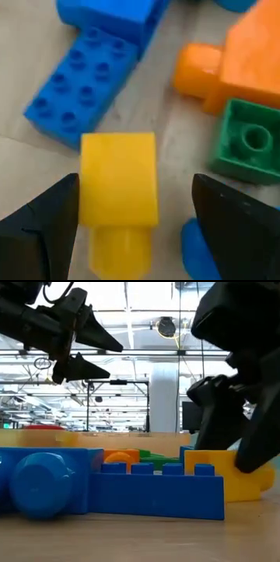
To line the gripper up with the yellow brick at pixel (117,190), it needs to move 9 mm left.
